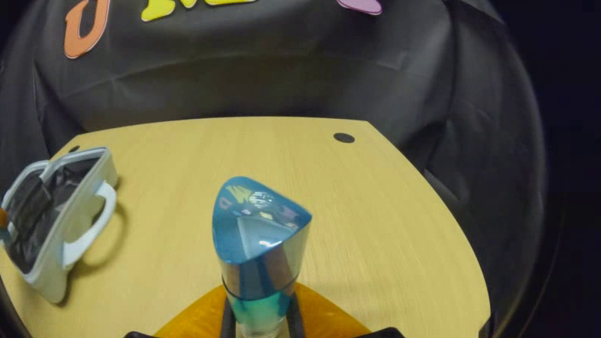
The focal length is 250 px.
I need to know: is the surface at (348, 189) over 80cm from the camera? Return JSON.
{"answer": false}
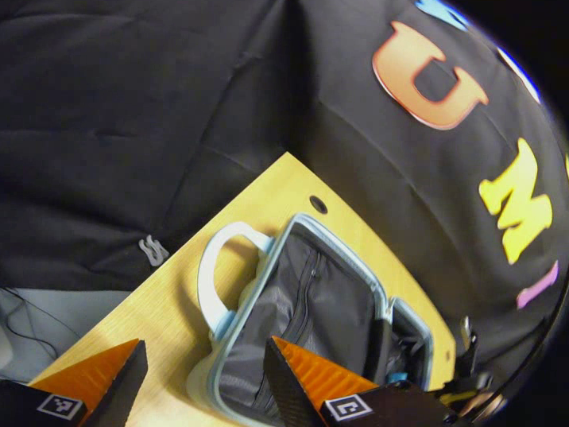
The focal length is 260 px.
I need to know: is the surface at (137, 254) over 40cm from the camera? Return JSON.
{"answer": true}
